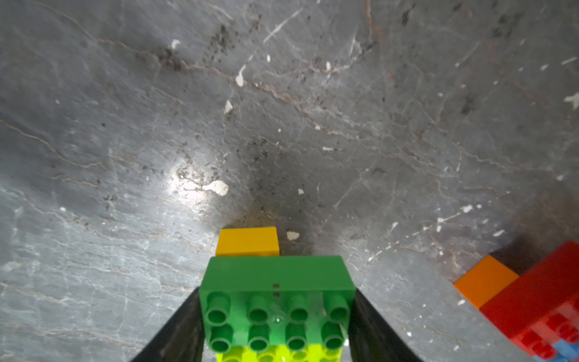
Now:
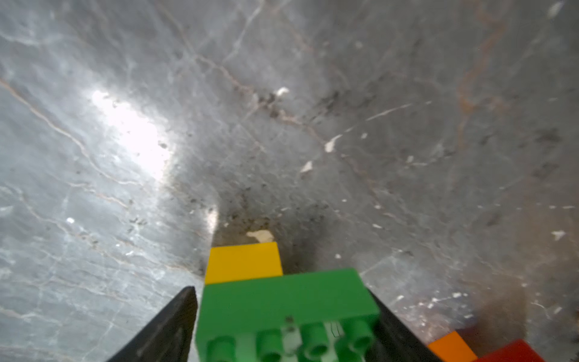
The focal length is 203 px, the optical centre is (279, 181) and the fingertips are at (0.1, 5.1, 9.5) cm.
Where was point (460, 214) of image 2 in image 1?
[419, 110]
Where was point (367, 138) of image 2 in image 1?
[272, 59]
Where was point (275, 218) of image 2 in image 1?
[221, 166]
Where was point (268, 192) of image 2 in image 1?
[204, 141]
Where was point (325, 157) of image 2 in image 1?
[241, 92]
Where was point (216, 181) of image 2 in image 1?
[156, 144]
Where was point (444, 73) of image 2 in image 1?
out of view
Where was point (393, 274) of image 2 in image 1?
[372, 198]
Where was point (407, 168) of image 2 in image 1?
[330, 77]
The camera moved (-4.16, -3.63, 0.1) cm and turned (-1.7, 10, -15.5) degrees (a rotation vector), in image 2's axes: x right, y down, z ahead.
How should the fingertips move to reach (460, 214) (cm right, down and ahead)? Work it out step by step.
Same point in image 1: (419, 110)
Lens distortion: small
Without the rotation = (419, 110) rotated by (1.7, -10, 15.5) degrees = (386, 143)
Disparity in x = 386 - 460 = -74 px
Pixels from centre = 386 - 279 = 107 px
Depth = (focal length * move right - pixels from centre * move ahead) / disparity = (203 * (-4.16) - 107 * 0.1) / (-74) = (-844.48 - 10.7) / (-74) = -855.18 / (-74) = 11.6 cm
Right of the camera = (x - centre x) * depth / focal length = (460 - 279) * 11.6 / 203 = 10.3 cm
Down from the camera = (y - centre y) * depth / focal length = (214 - 181) * 11.6 / 203 = 1.9 cm
Offset = (right, down, depth) - fingertips = (10.3, 1.9, 11.6) - (0.1, 5.1, 9.5) = (10.2, -3.2, 2.1) cm
If I closed now, would that point be between the fingertips? no
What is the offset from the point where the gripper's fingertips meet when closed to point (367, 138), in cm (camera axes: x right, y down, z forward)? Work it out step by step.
Same point in image 1: (272, 59)
Lens distortion: small
Without the rotation = (272, 59) rotated by (1.7, -10, 15.5) degrees = (271, 48)
Disparity in x = 271 - 367 = -96 px
Pixels from centre = 271 - 279 = -8 px
Depth = (focal length * move right - pixels from centre * move ahead) / disparity = (203 * (-4.16) - (-8) * 0.1) / (-96) = (-844.48 - (-0.8)) / (-96) = -843.68 / (-96) = 8.8 cm
Right of the camera = (x - centre x) * depth / focal length = (367 - 279) * 8.8 / 203 = 3.8 cm
Down from the camera = (y - centre y) * depth / focal length = (138 - 181) * 8.8 / 203 = -1.9 cm
Offset = (right, down, depth) - fingertips = (3.8, -1.9, 8.8) - (0.1, 5.1, 9.5) = (3.7, -7.0, -0.7) cm
If I closed now, would that point be between the fingertips? no
